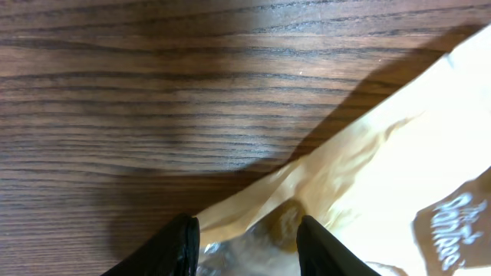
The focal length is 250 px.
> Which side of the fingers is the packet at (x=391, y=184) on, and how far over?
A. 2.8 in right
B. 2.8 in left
A.
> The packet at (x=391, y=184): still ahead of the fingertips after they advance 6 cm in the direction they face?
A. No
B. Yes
A.
